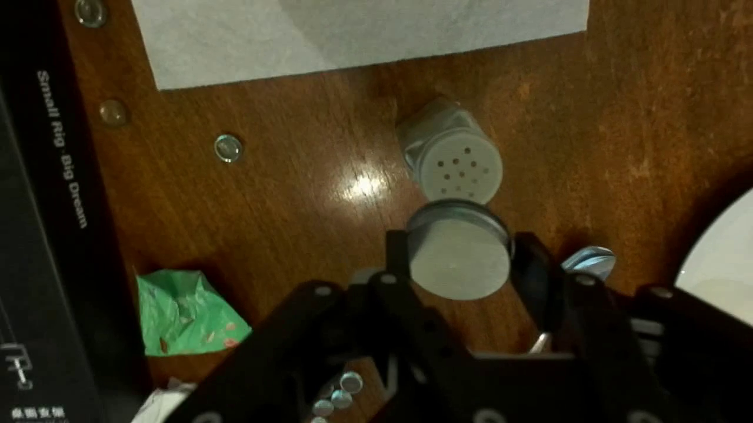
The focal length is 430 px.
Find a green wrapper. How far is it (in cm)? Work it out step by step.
Position in the image: (188, 314)
Opposite edges: (139, 315), (232, 307)
Size in pixels = sqrt((232 - 139)**2 + (315 - 307)**2) = 93 px
Real size ~ 7.3 cm
Depth = focal length * real size / size in pixels = 430 * 7.3 / 93 = 33.8 cm
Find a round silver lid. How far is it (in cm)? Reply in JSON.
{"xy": [459, 259], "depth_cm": 16.3}
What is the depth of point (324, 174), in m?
0.31
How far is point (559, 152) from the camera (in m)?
0.31
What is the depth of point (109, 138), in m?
0.30
